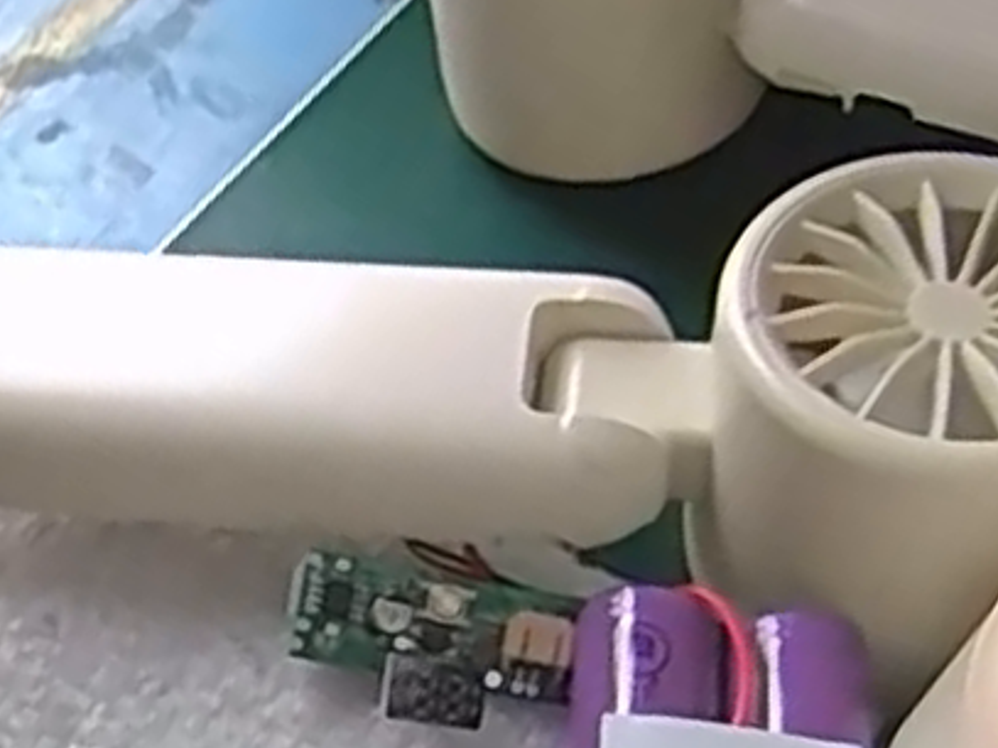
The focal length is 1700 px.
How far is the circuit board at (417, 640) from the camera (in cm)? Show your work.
Edges: (289, 619), (570, 675)
Actual span ≈ 3.7 cm
Apparent span = √((570 - 289)² + (675 - 619)²) = 287 px
Depth = focal length · actual span / apparent span = 1700 · 3.7 / 287 = 21.9 cm
